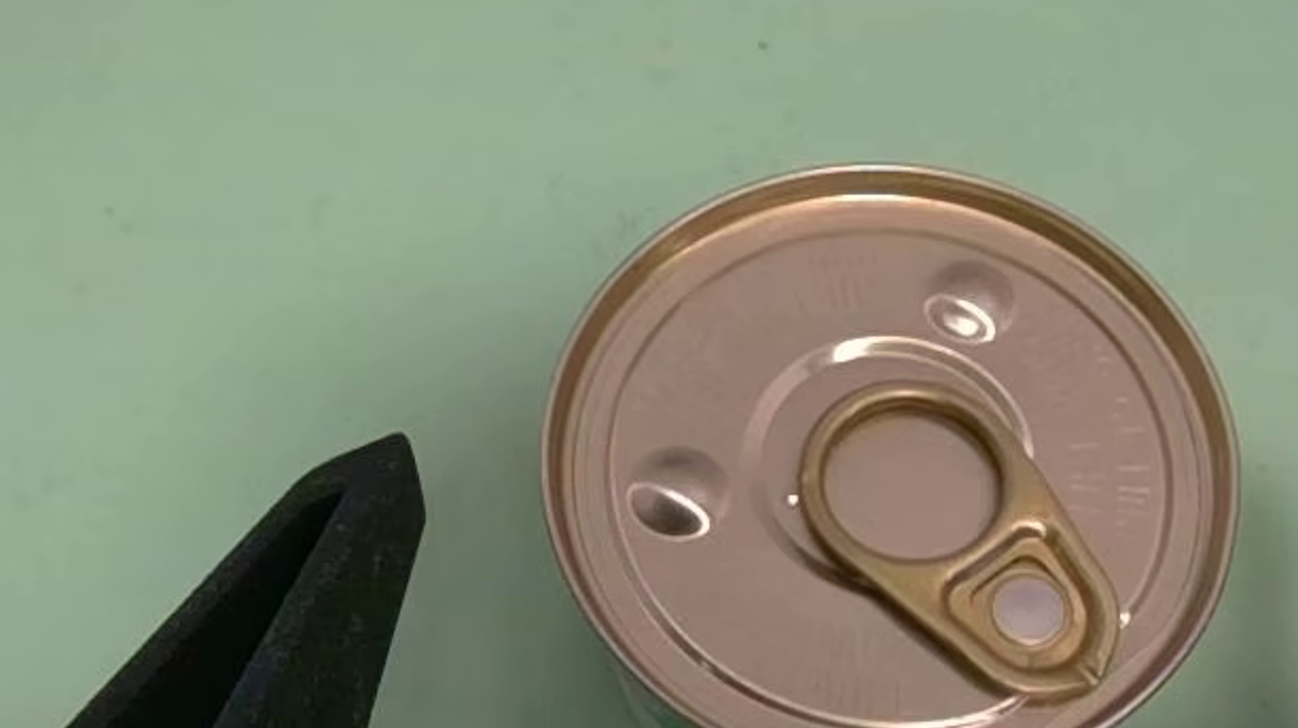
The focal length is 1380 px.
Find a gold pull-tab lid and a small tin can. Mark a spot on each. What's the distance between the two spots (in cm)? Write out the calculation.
Gold pull-tab lid: pixel (1011, 599), depth ≈ 12.8 cm
Small tin can: pixel (898, 468), depth ≈ 13.4 cm
Offset in the image plane ≈ 1.6 cm
Depth offset = 13.4 − 12.8 = 0.6 cm
Distance = √(offset in the image plane² + depth offset²) = √(1.6² + 0.6²) = 1.7 cm
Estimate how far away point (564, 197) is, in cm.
18.8
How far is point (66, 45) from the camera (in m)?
0.195
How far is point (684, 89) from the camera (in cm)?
19.7
